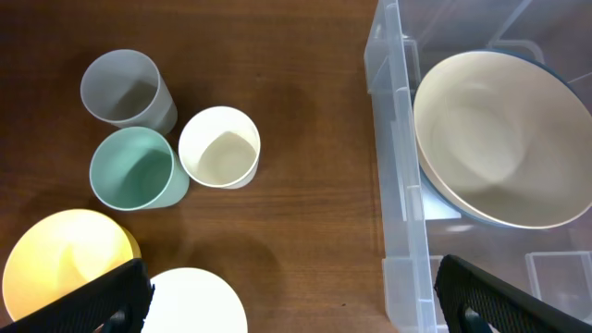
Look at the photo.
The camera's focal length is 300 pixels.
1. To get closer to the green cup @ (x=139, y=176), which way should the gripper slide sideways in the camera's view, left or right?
left
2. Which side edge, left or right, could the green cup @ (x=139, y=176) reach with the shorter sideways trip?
left
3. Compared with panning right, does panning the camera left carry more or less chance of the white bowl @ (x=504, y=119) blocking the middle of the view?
less
